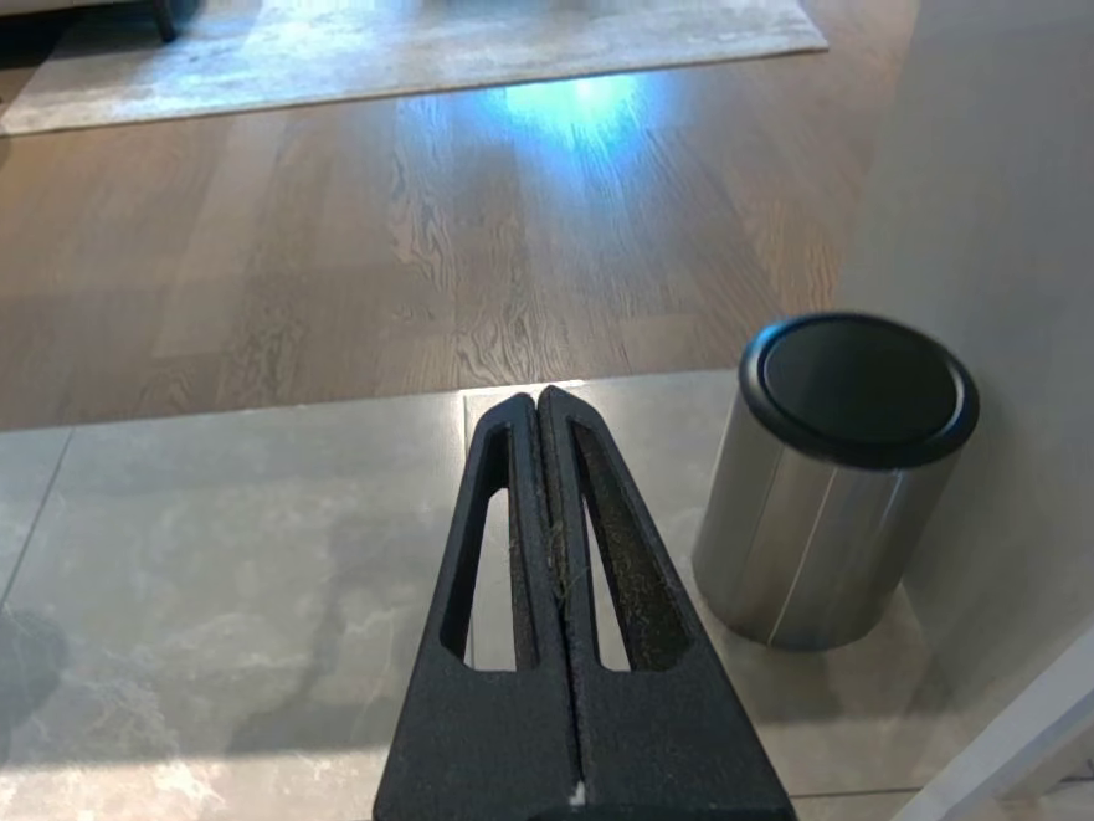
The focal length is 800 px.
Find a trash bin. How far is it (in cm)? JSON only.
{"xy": [853, 417], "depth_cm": 68.9}
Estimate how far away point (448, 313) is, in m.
1.274
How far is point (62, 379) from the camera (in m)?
1.244
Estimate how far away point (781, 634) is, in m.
0.852
